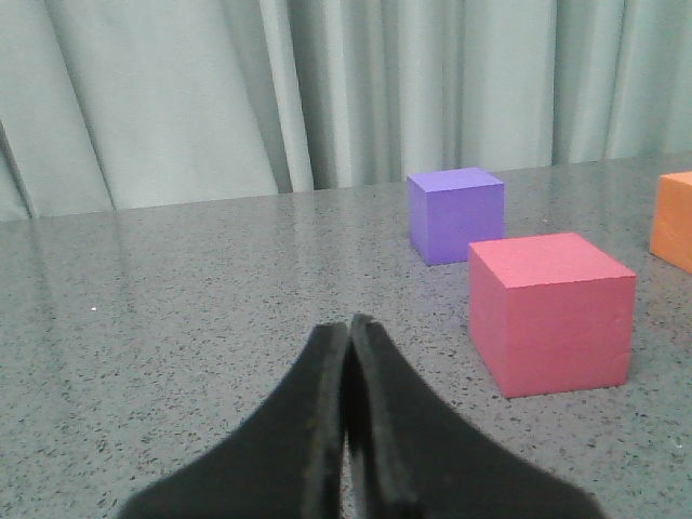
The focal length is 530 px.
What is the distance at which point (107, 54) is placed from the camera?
1.933 ft

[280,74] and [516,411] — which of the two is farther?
[280,74]

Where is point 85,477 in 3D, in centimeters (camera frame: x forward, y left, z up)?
(23.0, 11.2, -10.4)

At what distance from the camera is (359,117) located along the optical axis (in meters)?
0.648

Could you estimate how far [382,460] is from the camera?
0.228ft

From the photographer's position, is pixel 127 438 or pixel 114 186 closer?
pixel 127 438

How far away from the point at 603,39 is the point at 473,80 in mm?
155

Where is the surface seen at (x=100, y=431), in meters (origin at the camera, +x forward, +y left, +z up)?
(0.257, 0.119, -0.095)

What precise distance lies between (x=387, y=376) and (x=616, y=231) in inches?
16.34

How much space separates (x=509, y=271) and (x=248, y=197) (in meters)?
0.451

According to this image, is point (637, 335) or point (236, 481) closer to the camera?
point (236, 481)

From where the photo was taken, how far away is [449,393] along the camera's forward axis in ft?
0.859

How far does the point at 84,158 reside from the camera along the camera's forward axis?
0.613 metres

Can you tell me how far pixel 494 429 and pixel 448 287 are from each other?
0.145 meters

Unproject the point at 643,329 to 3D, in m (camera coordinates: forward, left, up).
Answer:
(0.303, -0.168, -0.053)

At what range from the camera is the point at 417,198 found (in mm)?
421

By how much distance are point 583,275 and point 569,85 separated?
1.647 ft

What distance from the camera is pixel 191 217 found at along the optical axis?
58.6 cm

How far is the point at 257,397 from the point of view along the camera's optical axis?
0.271 meters

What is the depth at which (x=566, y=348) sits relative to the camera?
0.248 m

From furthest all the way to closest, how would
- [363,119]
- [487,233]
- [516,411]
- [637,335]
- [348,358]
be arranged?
[363,119], [487,233], [637,335], [516,411], [348,358]

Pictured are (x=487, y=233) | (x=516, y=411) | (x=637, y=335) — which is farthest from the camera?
(x=487, y=233)

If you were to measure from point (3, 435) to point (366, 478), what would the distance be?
0.254 m
